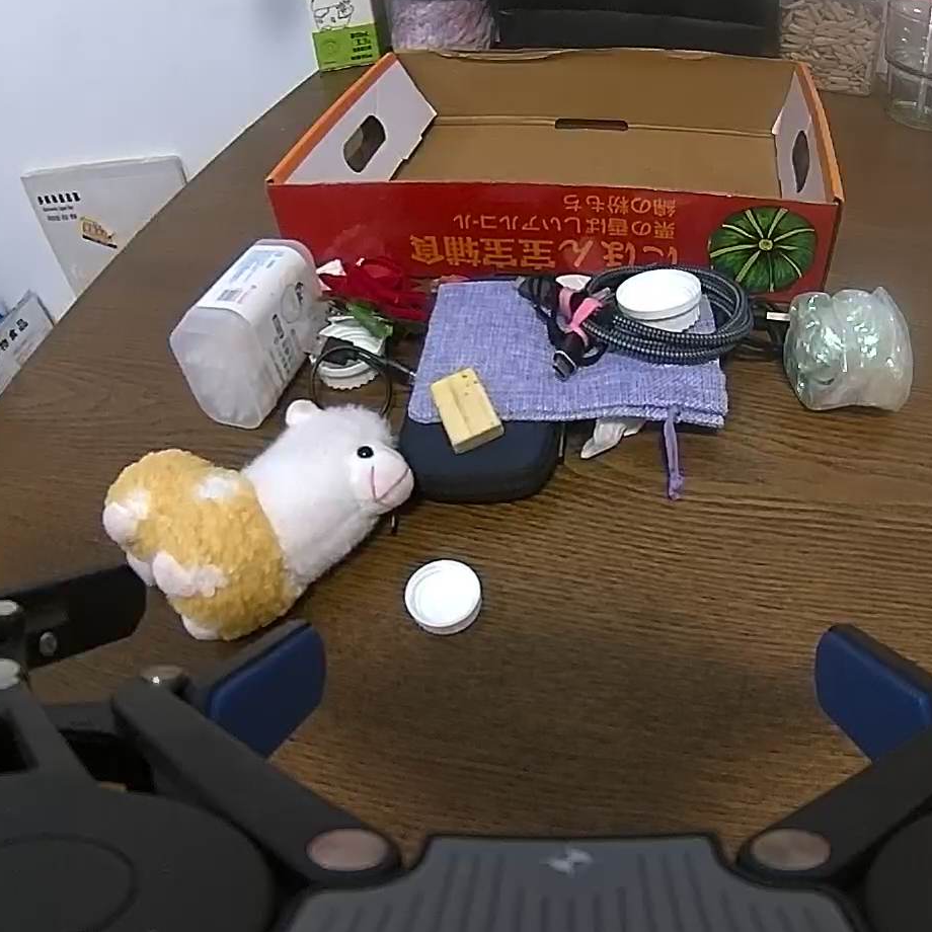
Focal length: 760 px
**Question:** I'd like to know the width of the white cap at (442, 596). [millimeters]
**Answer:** 32

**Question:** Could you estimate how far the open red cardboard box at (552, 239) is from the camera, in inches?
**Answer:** 16.0

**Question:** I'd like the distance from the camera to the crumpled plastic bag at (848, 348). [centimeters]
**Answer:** 32.4

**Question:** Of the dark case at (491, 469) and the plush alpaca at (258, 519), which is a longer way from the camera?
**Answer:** dark case

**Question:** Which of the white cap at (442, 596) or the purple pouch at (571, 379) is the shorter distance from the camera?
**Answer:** white cap

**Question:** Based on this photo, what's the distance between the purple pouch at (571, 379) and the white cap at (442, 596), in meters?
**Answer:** 0.115

